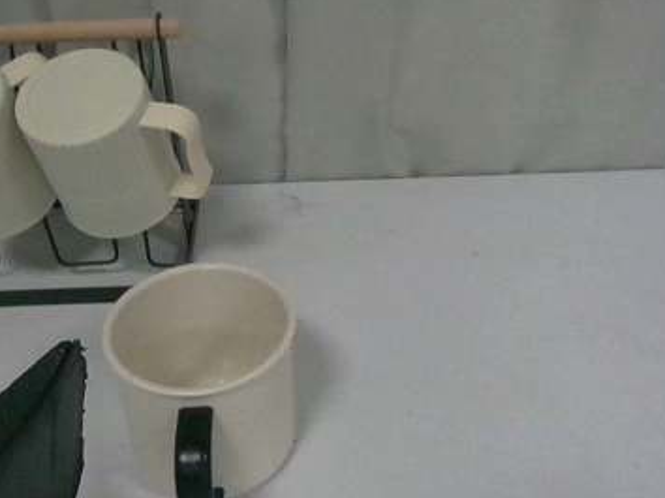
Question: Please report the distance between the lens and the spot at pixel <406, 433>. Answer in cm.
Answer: 42.5 centimetres

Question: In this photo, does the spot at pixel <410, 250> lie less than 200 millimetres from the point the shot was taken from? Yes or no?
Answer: No

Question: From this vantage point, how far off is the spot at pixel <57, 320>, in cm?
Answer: 49.5 centimetres

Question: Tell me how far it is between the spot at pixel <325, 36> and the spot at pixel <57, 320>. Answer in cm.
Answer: 27.1 centimetres

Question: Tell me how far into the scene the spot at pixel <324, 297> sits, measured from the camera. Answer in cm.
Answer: 51.4 centimetres

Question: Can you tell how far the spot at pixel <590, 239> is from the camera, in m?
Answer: 0.572 metres

